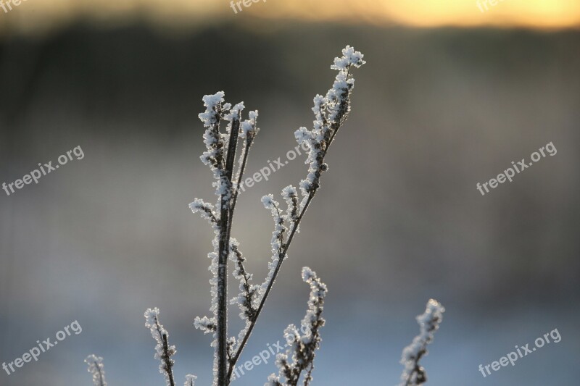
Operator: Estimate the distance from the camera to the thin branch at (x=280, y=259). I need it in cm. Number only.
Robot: 20.8
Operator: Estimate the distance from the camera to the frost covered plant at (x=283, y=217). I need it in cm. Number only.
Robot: 21.3
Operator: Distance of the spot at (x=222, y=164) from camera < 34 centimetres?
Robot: Yes.
